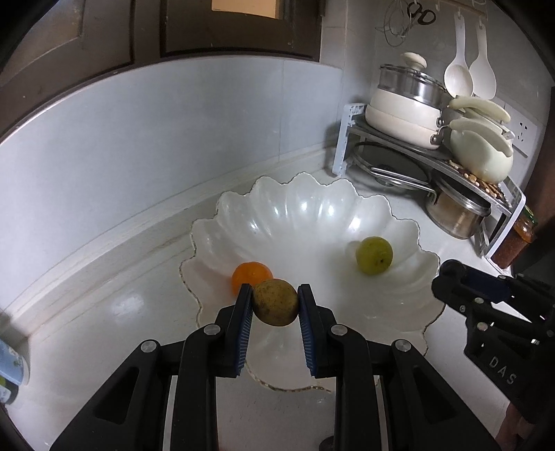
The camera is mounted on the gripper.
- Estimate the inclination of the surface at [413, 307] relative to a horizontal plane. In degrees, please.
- about 57 deg
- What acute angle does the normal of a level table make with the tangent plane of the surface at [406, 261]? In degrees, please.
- about 36 deg
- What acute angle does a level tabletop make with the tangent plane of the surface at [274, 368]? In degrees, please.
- about 56 deg
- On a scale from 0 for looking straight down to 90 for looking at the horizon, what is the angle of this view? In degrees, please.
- about 48 deg
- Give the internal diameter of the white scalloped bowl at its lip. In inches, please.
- about 10.4 in
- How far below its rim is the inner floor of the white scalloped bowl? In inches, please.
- about 2.4 in
